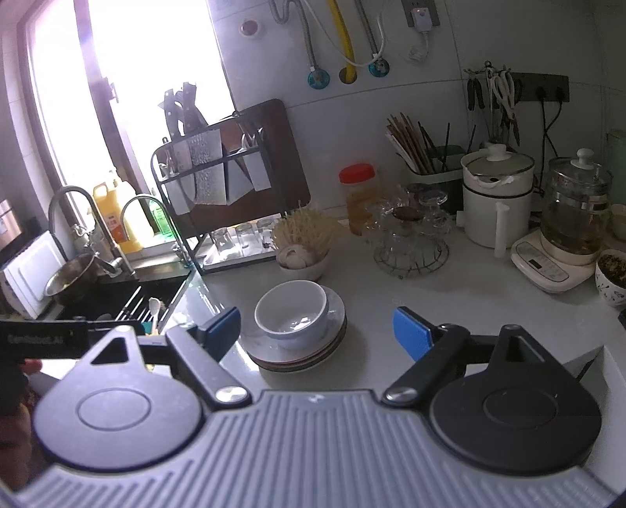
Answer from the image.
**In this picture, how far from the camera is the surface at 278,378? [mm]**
436 millimetres

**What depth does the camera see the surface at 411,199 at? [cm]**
59.1 centimetres

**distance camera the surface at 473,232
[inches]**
23.4 inches

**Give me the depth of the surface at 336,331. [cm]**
43.0 centimetres

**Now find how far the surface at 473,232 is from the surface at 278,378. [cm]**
51.4 centimetres

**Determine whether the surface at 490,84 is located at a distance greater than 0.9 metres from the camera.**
No

